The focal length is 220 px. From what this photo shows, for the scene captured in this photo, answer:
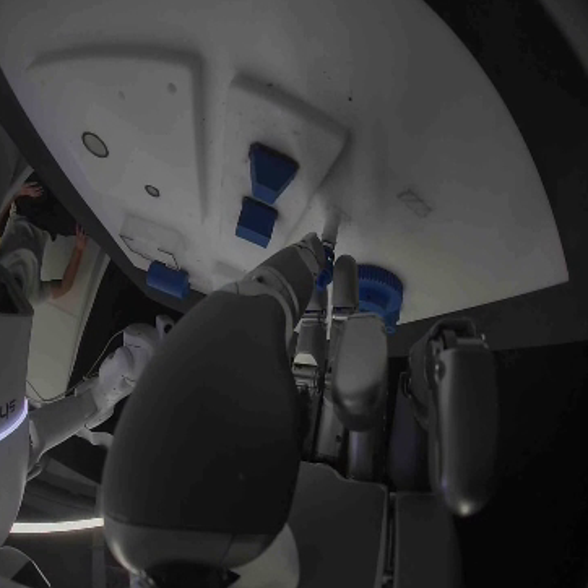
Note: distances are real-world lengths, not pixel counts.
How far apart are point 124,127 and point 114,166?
4.2cm

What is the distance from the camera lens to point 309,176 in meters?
0.106

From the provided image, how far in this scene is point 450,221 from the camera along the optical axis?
0.107 meters

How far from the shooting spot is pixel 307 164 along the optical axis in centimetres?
10.0

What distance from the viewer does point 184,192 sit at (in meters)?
0.136

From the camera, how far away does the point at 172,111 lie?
0.083 m

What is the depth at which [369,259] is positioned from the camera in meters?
0.165

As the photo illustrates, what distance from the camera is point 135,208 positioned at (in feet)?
0.583

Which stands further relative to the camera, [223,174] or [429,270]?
[429,270]

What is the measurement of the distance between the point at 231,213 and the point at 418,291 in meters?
0.162

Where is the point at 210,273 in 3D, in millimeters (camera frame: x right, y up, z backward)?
(-111, 24, -281)

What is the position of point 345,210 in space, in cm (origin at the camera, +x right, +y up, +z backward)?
(3.2, 4.1, -13.2)

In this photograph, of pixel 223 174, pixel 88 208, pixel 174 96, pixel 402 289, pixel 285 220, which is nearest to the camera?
pixel 174 96

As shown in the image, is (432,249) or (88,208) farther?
(88,208)

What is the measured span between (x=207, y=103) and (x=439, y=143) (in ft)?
0.346

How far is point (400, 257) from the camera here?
0.496 feet

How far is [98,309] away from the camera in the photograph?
40.60 inches

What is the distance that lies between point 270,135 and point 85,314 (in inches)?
64.12

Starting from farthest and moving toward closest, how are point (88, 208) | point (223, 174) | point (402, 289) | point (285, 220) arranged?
point (88, 208) > point (402, 289) > point (285, 220) > point (223, 174)

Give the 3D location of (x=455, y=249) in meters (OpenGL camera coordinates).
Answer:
(0.105, 0.026, -0.122)

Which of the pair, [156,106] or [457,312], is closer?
[156,106]
